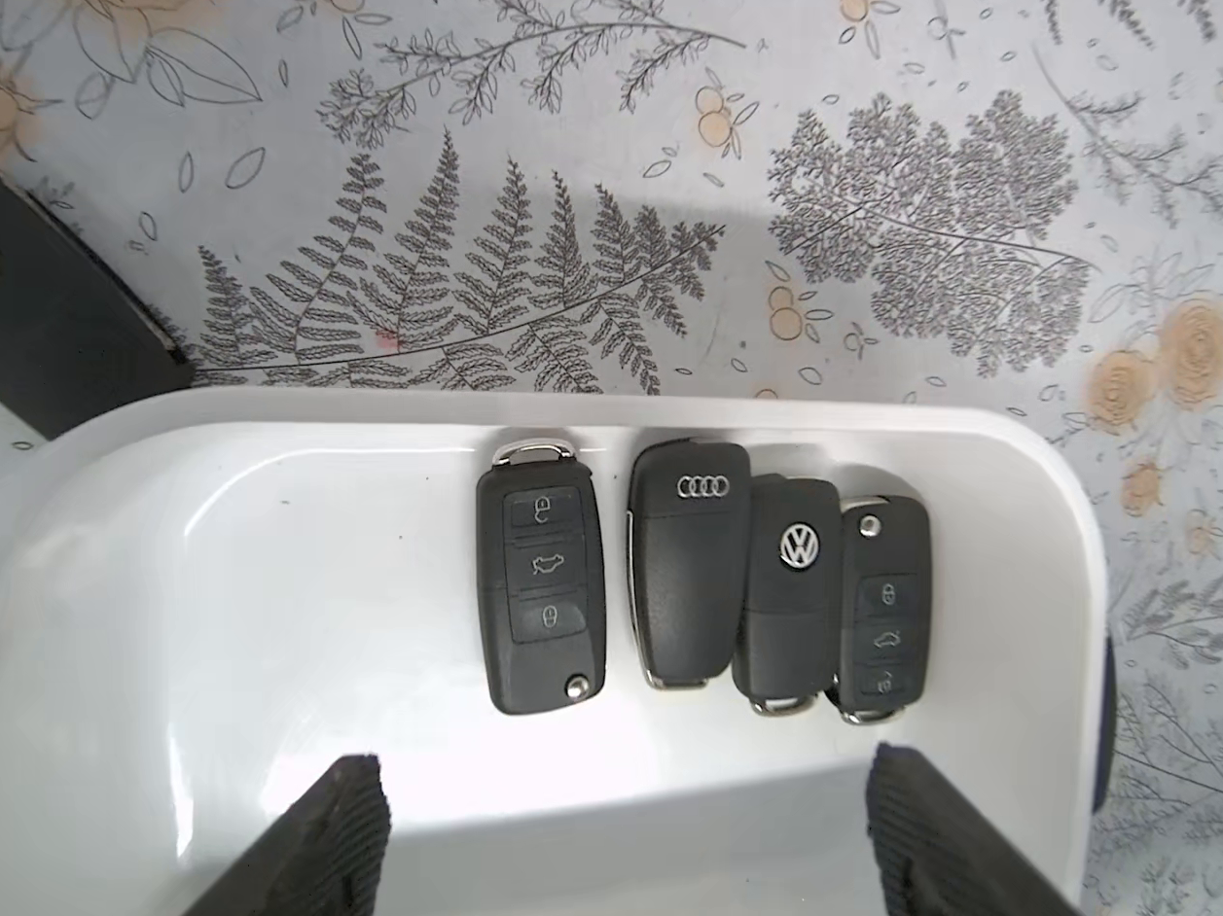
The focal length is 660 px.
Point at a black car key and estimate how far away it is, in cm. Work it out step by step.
Position in the image: (537, 510)
Edge pixels: (479, 577), (603, 575)
Span in the image = sqrt((603 - 479)^2 + (577 - 575)^2) = 124 px
Actual span ≈ 3.3 cm
Distance = focal length * actual span / span in the image = 660 * 3.3 / 124 = 17.6 cm
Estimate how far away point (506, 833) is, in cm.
19.4
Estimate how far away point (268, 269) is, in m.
0.169
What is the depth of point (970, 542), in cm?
19.9
